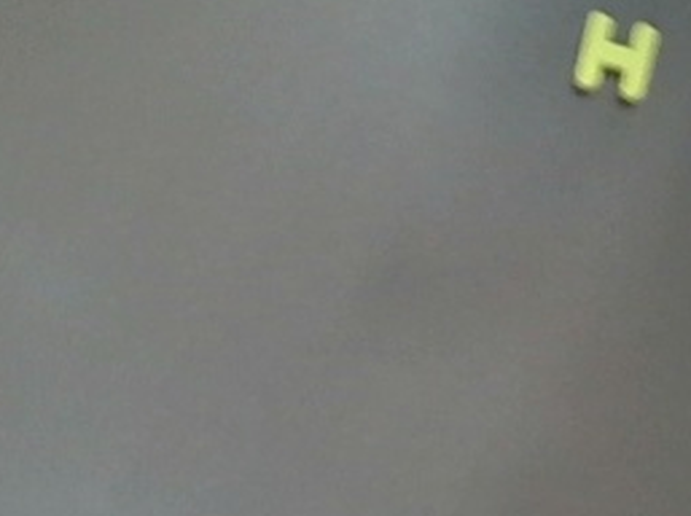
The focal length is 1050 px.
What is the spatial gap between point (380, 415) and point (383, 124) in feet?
0.423

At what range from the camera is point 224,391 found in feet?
1.530

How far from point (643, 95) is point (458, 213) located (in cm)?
9.8

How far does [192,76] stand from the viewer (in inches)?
18.84

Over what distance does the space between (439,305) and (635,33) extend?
14.7 centimetres

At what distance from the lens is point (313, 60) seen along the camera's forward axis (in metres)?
0.479

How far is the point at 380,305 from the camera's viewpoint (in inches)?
18.47

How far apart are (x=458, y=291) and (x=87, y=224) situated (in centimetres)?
16.8

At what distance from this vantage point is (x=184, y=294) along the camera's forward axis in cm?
47.0

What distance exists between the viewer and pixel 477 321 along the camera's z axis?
0.468m

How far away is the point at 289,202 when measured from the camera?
473 mm

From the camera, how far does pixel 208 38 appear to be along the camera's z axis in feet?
1.574

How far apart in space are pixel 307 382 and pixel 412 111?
129 millimetres

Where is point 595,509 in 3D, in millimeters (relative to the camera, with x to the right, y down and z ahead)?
(114, 114, 460)

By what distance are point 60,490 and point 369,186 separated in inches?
7.66

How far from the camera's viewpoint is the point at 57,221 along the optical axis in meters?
0.474

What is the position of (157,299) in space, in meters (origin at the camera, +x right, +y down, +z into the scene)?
(-0.084, 0.019, 0.470)

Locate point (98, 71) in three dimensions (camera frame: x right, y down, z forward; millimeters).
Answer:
(-109, -81, 479)
